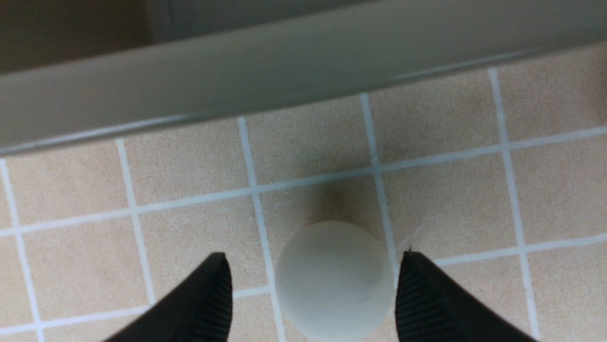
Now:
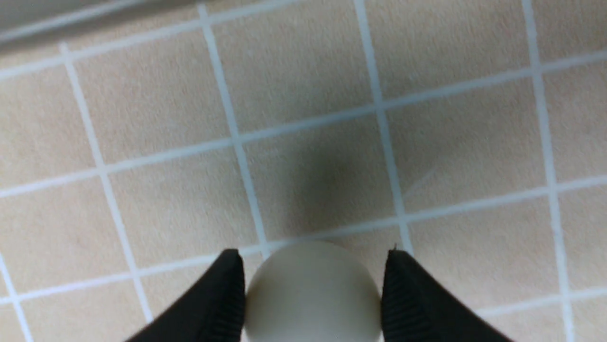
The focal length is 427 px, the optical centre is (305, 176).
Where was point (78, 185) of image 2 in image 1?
[111, 222]
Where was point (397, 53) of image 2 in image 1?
[393, 127]
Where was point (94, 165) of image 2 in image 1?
[127, 205]
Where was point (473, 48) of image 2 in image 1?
[454, 127]
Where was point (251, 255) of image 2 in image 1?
[260, 295]
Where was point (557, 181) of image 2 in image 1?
[526, 243]
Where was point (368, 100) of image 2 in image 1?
[367, 163]
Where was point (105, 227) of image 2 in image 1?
[130, 261]
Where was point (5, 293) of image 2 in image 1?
[31, 320]
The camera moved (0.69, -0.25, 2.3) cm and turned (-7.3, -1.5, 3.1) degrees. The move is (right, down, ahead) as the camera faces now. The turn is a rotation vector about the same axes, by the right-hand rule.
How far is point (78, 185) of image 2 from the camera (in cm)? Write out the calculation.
Same point in image 1: (111, 222)
Lens distortion: small
With the camera's turn undone = (111, 222) rotated by (7.3, 1.5, -3.1) degrees = (127, 177)
Parallax in x = 127 − 78 = 49 px
Pixels from centre = 127 − 305 = -178 px
Depth = (focal length × move right − pixels from centre × move ahead) / parallax = (427 × 0.69 − (-178) × 2.3) / 49 = (294.63 − (-409.4)) / 49 = 704.03 / 49 = 14.4 cm
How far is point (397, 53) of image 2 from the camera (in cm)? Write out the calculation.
Same point in image 1: (393, 127)
Lens distortion: small
With the camera's turn undone = (393, 127) rotated by (7.3, 1.5, -3.1) degrees = (403, 65)
Parallax in y = 65 − 53 = 12 px
Pixels from centre = 65 − 176 = -111 px
Depth = (focal length × move down − pixels from centre × move ahead) / parallax = (427 × (-0.25) − (-111) × 2.3) / 12 = (-106.75 − (-255.3)) / 12 = 148.55 / 12 = 12.4 cm
